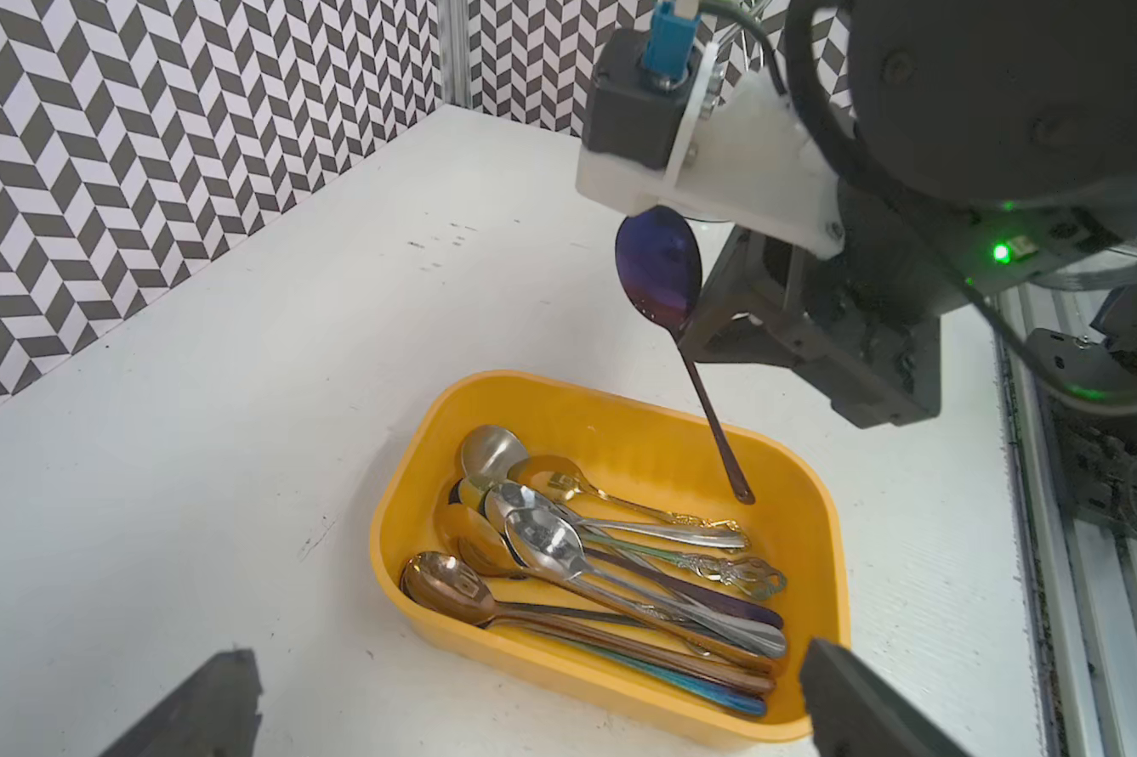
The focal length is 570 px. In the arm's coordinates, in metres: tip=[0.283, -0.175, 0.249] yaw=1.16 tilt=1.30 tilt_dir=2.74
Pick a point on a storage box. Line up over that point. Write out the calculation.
Storage box: at (607, 426)
Where the gripper would land: below the image
Gap right in the image ≈ 0.076 m
Gap up in the image ≈ 0.202 m
Image right, in the arm's axes = (cos(yaw), sin(yaw)) = (cos(1.16), sin(1.16)) = (0.399, 0.917)
Image up, in the arm's axes = (-sin(yaw), cos(yaw)) = (-0.917, 0.399)
Move = gap right × image right + gap up × image up = 0.076 × (0.399, 0.917) + 0.202 × (-0.917, 0.399) = (-0.155, 0.150) m
Target = tip + move = (0.283, -0.175) + (-0.155, 0.150) = (0.128, -0.025) m
Distance to move = √((-0.155)² + 0.150²) = 0.216 m
Lined up to begin with (within 0.02 m)? 0.216 ≥ 0.02, so no
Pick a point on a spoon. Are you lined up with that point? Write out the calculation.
Spoon: at (658, 272)
Where the gripper would land: below the image
Gap right in the image ≈ 0.071 m
Gap up in the image ≈ 0.157 m
Image right, in the arm's axes = (cos(yaw), sin(yaw)) = (cos(1.16), sin(1.16)) = (0.399, 0.917)
Image up, in the arm's axes = (-sin(yaw), cos(yaw)) = (-0.917, 0.399)
Move = gap right × image right + gap up × image up = 0.071 × (0.399, 0.917) + 0.157 × (-0.917, 0.399) = (-0.116, 0.128) m
Target = tip + move = (0.283, -0.175) + (-0.116, 0.128) = (0.167, -0.047) m
Distance to move = √((-0.116)² + 0.128²) = 0.173 m
Lined up (within 0.02 m)? 0.173 ≥ 0.02, so no
